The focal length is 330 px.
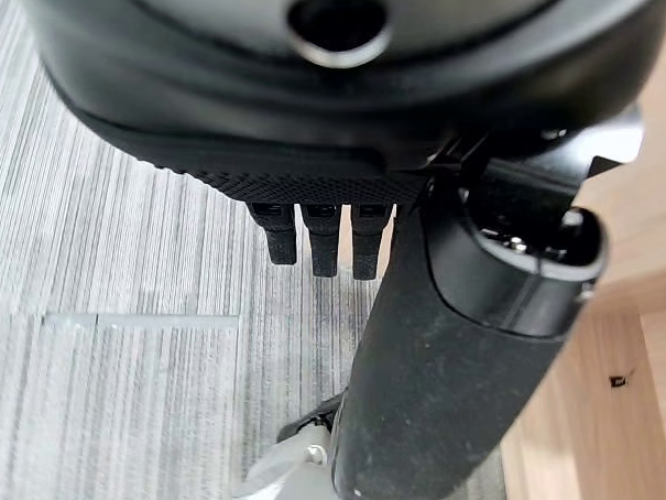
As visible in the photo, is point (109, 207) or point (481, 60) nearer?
point (481, 60)

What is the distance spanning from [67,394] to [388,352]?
687 mm

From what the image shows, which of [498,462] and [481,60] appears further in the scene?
[498,462]

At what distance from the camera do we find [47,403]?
55.0 cm

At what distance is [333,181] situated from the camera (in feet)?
0.266

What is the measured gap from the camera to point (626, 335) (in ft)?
2.134

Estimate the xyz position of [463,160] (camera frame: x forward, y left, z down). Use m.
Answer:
(0.061, -0.024, -0.016)

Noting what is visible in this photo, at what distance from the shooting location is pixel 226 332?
2.064ft

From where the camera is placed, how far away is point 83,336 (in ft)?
1.939

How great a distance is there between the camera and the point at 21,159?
0.680 m

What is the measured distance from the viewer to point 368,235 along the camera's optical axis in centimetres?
13.9

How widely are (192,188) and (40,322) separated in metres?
0.339

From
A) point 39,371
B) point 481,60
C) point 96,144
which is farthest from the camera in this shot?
point 96,144

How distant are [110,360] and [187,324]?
128 millimetres

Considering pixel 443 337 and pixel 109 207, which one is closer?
pixel 443 337

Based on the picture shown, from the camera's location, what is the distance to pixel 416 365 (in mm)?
66

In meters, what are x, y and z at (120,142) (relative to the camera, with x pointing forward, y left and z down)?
(0.065, 0.038, -0.019)

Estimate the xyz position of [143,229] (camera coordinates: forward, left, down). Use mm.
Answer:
(668, 357, -37)

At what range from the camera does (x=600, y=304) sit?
1.977 ft

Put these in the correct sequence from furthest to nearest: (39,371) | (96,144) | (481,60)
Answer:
(96,144)
(39,371)
(481,60)

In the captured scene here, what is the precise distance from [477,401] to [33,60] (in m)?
1.041

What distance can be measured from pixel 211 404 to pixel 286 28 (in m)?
0.647

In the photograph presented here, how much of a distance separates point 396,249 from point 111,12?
2.22 inches
